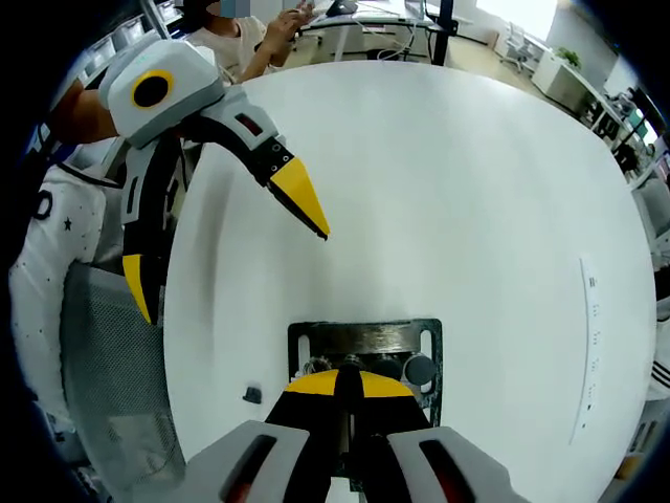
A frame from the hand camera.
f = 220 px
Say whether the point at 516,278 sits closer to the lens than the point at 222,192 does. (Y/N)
Y.
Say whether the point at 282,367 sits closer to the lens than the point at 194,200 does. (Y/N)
Y.
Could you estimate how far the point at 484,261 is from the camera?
~198 mm.
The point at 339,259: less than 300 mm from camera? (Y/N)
Y.
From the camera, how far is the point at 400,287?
~199 mm.
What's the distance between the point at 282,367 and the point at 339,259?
~118 mm.
